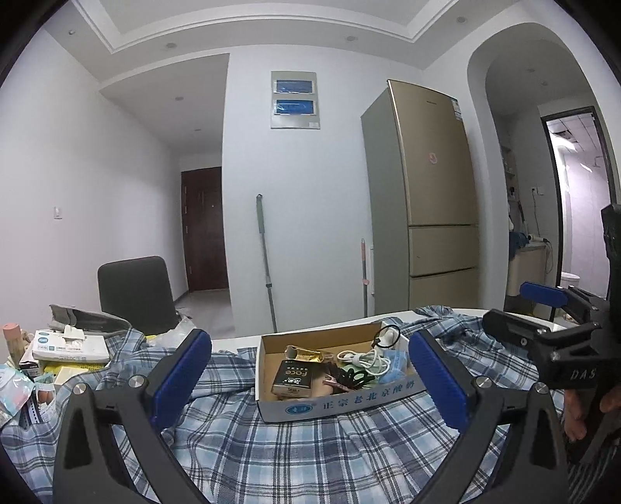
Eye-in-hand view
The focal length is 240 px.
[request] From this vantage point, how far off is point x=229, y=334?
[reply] Maybe 7.3 feet.
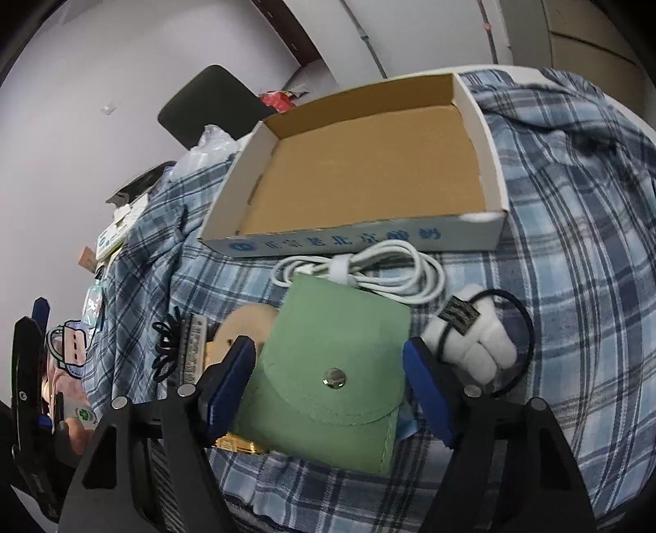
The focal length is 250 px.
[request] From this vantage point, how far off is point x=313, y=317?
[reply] Maybe 0.4 feet.
